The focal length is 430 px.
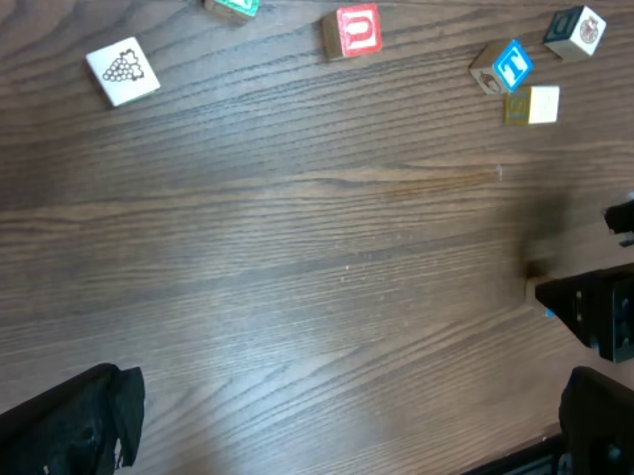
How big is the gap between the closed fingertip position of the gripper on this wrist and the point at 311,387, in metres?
0.31

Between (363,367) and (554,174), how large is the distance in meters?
0.27

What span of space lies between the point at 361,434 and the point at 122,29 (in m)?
0.40

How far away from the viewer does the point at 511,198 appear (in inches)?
16.04

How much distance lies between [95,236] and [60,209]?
2.8cm

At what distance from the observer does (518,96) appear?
0.36 metres

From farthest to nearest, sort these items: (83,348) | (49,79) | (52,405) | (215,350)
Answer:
(215,350) → (83,348) → (49,79) → (52,405)

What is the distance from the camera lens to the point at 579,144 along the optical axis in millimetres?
417

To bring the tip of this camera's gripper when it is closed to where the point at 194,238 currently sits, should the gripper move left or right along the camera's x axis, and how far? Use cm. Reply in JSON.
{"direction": "left", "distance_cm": 9.3}

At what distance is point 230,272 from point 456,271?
0.703ft

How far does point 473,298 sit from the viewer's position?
426 mm

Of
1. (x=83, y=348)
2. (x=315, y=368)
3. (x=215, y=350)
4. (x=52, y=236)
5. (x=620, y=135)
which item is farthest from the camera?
(x=620, y=135)

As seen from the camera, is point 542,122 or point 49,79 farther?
point 542,122

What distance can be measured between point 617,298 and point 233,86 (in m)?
0.33

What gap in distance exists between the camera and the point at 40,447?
70mm

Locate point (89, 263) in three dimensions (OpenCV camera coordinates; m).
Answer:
(-0.158, 0.018, 0.303)

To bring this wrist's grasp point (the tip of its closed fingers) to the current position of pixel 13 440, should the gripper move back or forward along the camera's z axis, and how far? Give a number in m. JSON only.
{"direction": "back", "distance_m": 0.030}

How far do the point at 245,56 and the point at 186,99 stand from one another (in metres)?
0.05

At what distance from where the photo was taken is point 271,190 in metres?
0.33

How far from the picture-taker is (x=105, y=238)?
11.91 inches

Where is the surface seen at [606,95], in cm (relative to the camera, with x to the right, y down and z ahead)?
(28.8, -14.1, 41.2)

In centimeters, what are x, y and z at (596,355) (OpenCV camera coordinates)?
(34.8, 14.7, 51.7)

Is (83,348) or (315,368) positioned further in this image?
(315,368)

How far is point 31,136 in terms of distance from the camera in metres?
0.27

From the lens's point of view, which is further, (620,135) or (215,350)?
(620,135)

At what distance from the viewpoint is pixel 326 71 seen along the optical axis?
0.32 metres

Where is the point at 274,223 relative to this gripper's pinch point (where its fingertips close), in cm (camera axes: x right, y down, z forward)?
(-3.6, -4.5, 24.4)
